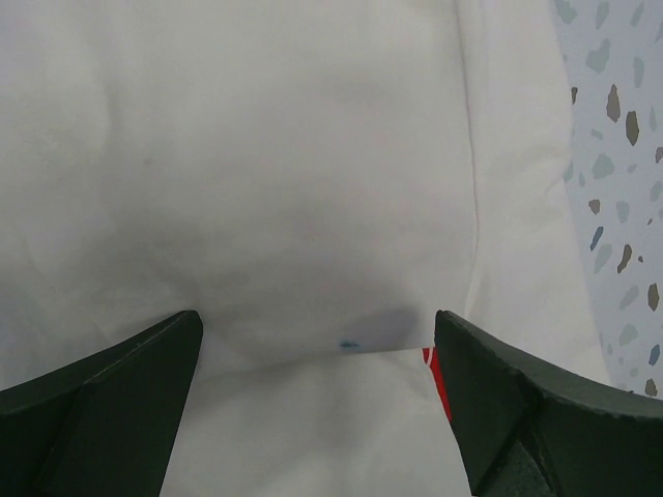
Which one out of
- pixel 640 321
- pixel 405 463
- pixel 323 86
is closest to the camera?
pixel 323 86

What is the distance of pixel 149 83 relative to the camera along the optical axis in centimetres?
13.6

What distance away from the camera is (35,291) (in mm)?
132

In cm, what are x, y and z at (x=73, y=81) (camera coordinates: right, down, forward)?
(-8.5, -5.4, 12.7)

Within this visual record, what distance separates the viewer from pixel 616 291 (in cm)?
25.9

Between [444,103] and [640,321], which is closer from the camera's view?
[444,103]

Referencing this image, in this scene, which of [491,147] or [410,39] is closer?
[410,39]

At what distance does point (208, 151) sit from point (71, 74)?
0.154 feet

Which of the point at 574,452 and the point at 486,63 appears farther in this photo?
the point at 486,63

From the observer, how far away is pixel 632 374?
0.920 ft

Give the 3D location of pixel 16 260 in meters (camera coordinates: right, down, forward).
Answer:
(-0.103, 0.003, 0.128)

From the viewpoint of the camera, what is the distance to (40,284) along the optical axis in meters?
0.13

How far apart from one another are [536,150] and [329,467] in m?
0.19

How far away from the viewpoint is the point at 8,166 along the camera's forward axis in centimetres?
12.4

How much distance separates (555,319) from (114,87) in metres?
0.25

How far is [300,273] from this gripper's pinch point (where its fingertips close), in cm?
2.7

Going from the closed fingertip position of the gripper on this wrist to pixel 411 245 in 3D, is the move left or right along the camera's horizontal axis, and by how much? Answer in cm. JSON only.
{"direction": "right", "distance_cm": 4.3}

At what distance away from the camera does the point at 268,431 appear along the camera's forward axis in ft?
0.57

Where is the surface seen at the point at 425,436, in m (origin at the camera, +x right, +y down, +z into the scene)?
(0.046, 0.097, 0.210)

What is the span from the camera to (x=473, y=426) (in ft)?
0.35

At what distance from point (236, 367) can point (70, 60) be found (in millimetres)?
121

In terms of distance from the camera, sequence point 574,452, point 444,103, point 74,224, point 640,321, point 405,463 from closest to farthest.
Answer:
point 574,452
point 74,224
point 444,103
point 405,463
point 640,321

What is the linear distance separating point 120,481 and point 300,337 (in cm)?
8.9

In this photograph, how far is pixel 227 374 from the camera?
0.531 ft

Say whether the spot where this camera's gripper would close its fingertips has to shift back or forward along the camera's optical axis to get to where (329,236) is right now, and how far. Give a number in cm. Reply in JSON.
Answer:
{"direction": "forward", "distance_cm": 2.3}

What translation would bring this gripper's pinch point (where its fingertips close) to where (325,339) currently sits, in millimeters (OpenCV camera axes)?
(3, 14, 30)
